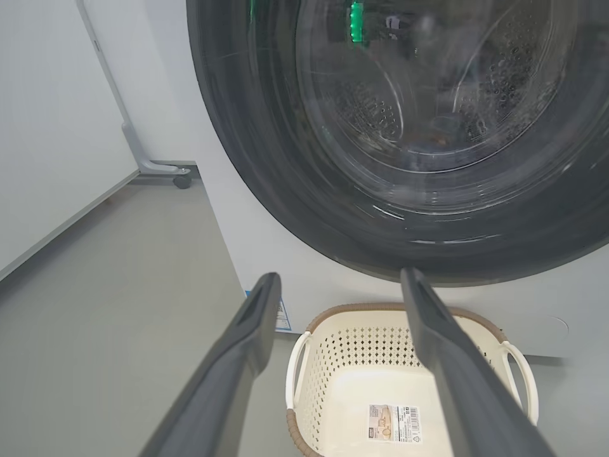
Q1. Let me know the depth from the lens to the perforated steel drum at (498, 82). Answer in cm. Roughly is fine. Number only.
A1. 31

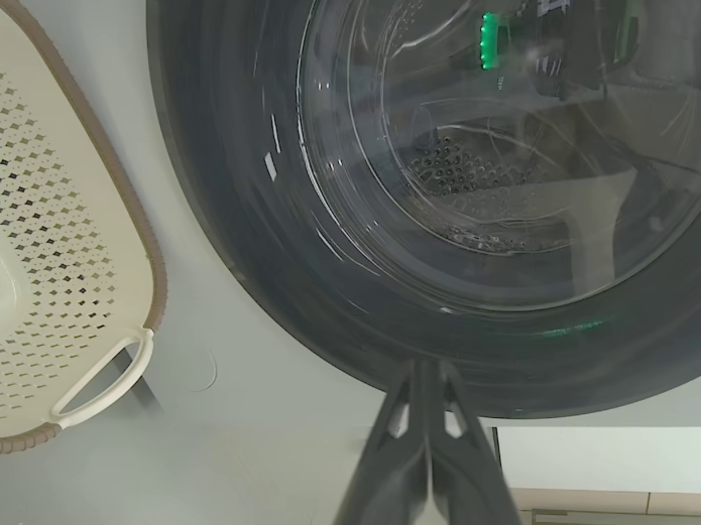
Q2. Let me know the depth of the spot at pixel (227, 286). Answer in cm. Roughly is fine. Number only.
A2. 45

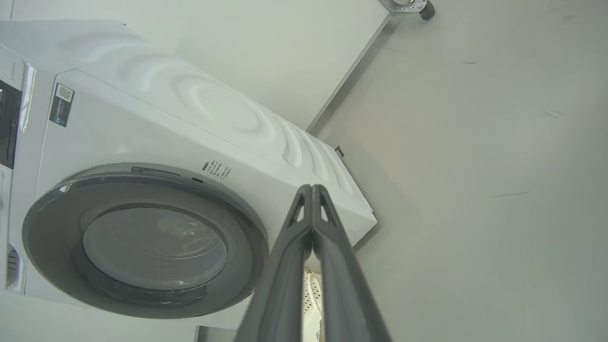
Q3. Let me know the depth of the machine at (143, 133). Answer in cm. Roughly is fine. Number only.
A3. 38

